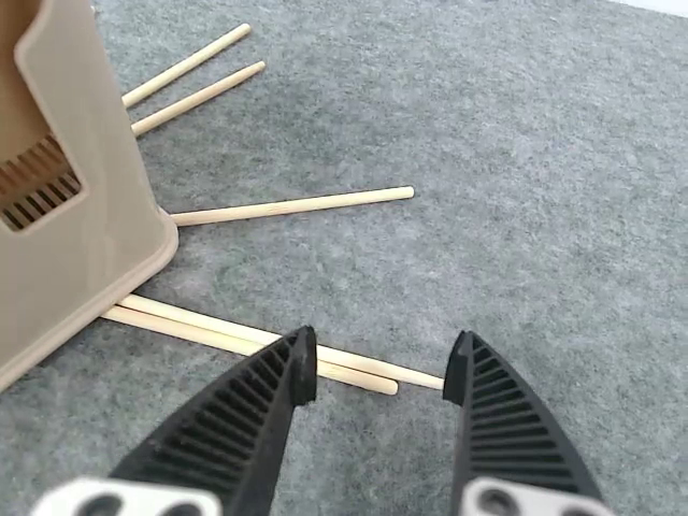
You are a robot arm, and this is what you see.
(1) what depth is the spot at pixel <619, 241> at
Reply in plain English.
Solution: From where the picture was taken, the spot at pixel <619, 241> is about 23.0 cm away.
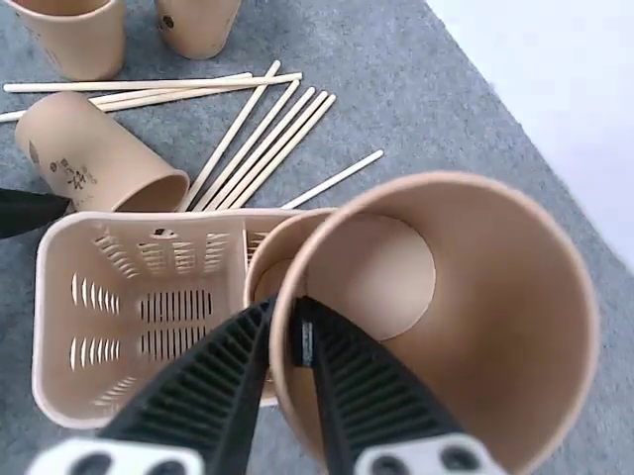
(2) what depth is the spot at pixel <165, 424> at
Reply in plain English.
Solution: From where the picture was taken, the spot at pixel <165, 424> is about 8.5 cm away.
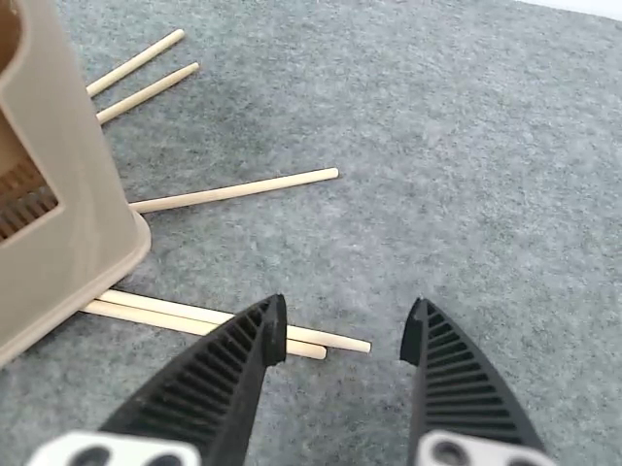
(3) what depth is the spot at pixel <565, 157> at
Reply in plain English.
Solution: From where the picture was taken, the spot at pixel <565, 157> is about 26.0 cm away.
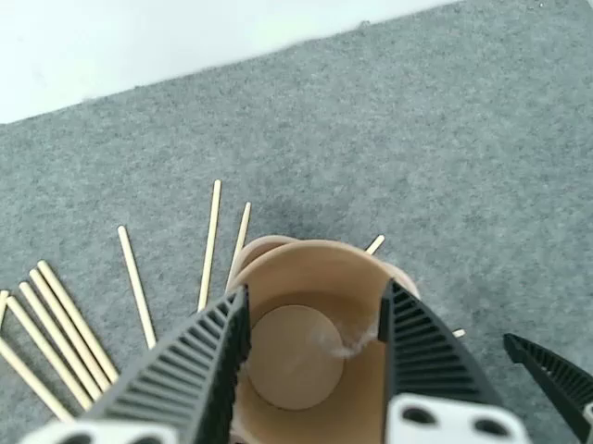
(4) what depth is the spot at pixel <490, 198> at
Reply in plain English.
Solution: From where the picture was taken, the spot at pixel <490, 198> is about 35.7 cm away.
